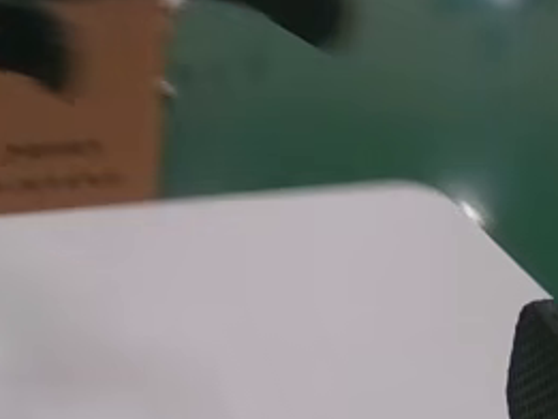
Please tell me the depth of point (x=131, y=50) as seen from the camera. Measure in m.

1.626 meters

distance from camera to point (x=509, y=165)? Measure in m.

2.777 meters

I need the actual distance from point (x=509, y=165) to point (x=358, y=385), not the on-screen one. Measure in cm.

214.4 centimeters

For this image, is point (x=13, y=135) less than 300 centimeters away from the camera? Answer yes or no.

Yes

